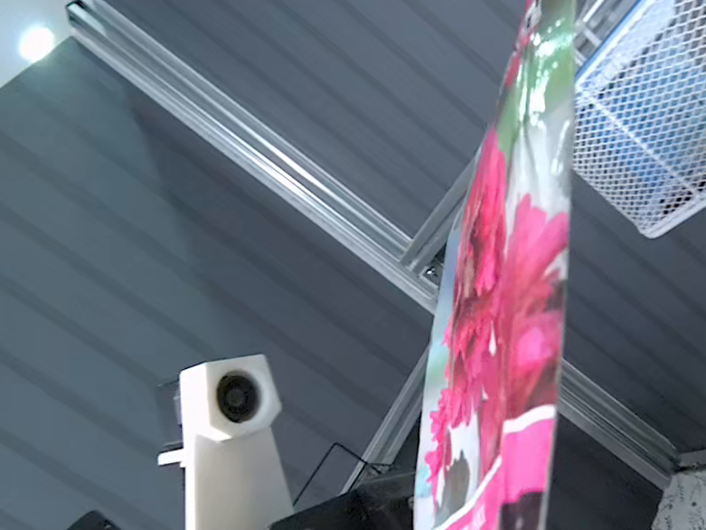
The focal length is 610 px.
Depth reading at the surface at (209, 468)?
0.274 metres
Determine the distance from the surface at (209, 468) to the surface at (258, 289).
0.512 metres
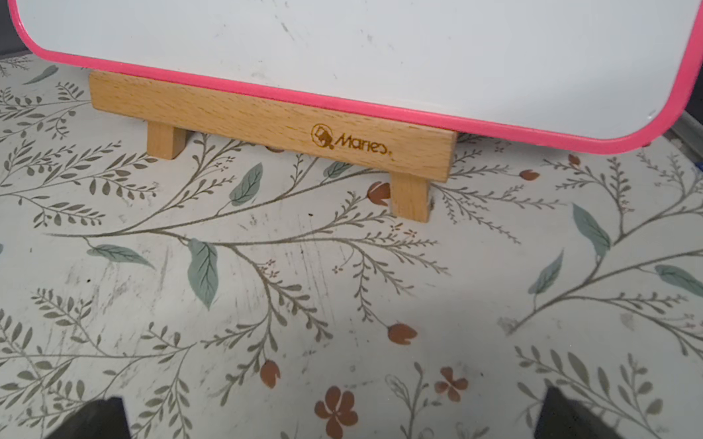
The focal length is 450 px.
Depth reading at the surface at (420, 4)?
0.185 metres
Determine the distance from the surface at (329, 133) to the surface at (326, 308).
0.077 metres
